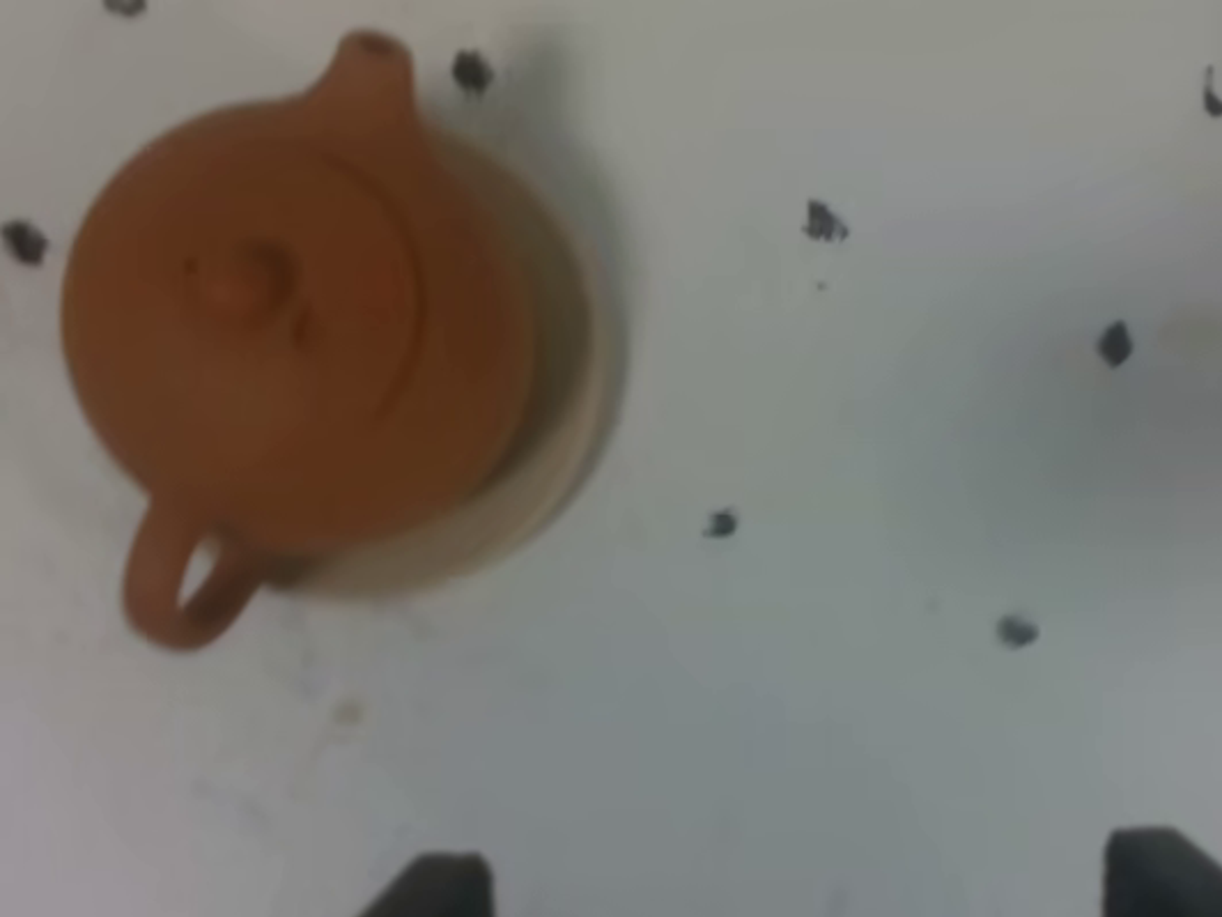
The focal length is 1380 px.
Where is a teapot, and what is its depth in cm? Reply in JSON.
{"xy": [288, 322], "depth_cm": 24.3}
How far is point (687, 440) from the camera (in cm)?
31.2
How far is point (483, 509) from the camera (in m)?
0.304
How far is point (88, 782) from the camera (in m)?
0.312
